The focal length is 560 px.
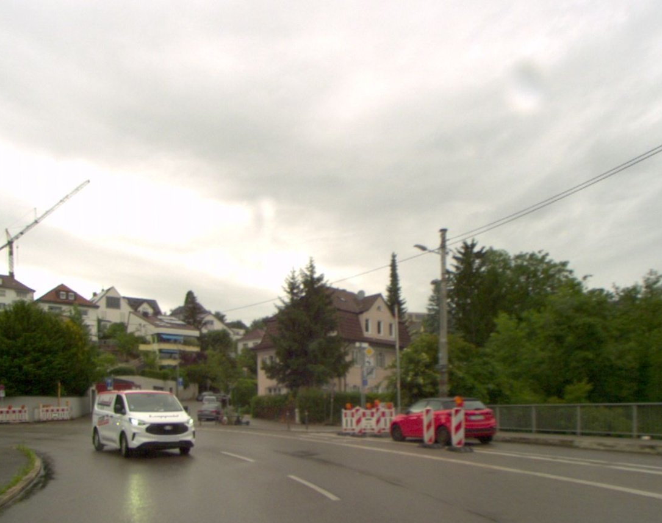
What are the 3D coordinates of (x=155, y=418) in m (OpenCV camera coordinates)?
(-4.95, 4.30, 14.77)

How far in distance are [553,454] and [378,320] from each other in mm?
38761

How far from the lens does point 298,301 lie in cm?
4455

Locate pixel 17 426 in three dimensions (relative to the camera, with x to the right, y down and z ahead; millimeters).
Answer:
(-19925, 10120, 32533)

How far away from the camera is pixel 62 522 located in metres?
7.02

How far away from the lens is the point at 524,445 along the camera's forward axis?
16198 millimetres

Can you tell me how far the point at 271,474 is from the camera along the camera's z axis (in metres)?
11.4

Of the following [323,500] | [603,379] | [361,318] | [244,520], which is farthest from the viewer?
[361,318]

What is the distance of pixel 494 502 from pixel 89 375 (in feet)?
147

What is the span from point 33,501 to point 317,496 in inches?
195

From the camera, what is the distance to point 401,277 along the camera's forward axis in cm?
6617

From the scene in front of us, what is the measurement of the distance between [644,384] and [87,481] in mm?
40134

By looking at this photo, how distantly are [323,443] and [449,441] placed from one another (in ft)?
15.2

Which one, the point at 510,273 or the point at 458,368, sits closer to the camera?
the point at 458,368

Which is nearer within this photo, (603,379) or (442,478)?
(442,478)

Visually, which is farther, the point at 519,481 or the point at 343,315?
the point at 343,315

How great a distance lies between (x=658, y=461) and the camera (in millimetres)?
11808

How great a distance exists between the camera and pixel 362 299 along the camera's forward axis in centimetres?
5319

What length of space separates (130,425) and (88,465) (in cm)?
155

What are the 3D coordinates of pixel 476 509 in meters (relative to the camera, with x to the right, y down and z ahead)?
(2.05, 3.41, 7.36)

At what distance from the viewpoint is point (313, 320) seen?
4351 cm

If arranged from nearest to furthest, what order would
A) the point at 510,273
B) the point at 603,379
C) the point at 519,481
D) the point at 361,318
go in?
the point at 519,481 < the point at 603,379 < the point at 361,318 < the point at 510,273

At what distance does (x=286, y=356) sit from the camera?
42.9 metres
